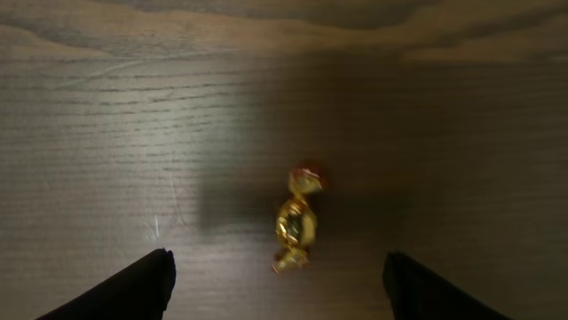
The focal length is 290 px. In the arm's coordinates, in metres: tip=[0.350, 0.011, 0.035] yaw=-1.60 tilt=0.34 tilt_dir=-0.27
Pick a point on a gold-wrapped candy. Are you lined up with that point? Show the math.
Gold-wrapped candy: pixel (296, 219)
Going straight down, the gripper lands at: (276, 209)
Gap right in the image ≈ 0.009 m
Gap up in the image ≈ -0.004 m
Image right, in the arm's axes = (cos(yaw), sin(yaw)) = (cos(-1.60), sin(-1.60)) = (-0.029, -1.000)
Image up, in the arm's axes = (-sin(yaw), cos(yaw)) = (1.000, -0.029)
Move = gap right × image right + gap up × image up = 0.009 × (-0.029, -1.000) + (-0.004) × (1.000, -0.029) = (-0.004, -0.009) m
Target = tip + move = (0.350, 0.011) + (-0.004, -0.009) = (0.346, 0.002) m
Length of the move = √((-0.004)² + (-0.009)²) = 0.010 m
Lined up (within 0.02 m)? 0.010 < 0.02, so yes
